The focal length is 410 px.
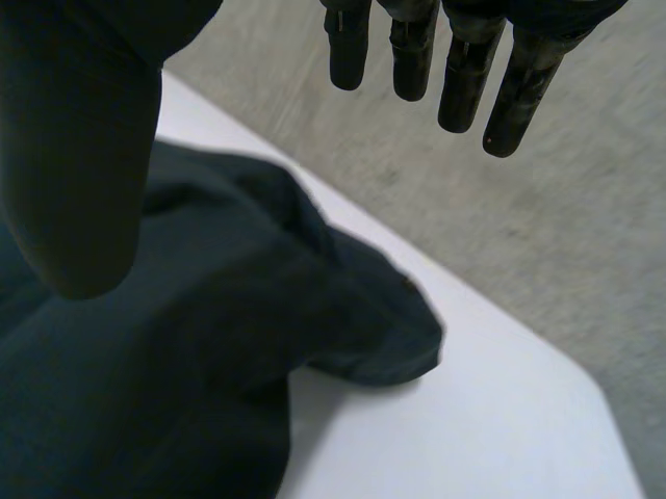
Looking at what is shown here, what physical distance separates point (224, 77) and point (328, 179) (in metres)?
0.255

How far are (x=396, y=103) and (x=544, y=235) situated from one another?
0.968 ft

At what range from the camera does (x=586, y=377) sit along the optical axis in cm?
62.0

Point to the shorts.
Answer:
(209, 355)

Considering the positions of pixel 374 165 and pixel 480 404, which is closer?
pixel 480 404

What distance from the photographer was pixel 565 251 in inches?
23.53

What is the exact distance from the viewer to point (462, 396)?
1.381 ft

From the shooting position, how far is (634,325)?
59.4 cm

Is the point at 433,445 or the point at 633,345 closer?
the point at 433,445

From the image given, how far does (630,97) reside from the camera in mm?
516

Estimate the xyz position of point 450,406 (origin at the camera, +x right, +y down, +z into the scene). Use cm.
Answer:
(11.6, 15.5, 39.4)

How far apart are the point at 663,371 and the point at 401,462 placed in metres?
0.523

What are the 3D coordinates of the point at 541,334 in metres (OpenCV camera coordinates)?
(0.337, 0.140, 0.647)

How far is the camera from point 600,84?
1.716 ft

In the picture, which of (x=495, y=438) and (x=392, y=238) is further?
(x=392, y=238)

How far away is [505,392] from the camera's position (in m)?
0.473

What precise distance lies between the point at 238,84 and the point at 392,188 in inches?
12.62

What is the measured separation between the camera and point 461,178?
2.032 feet
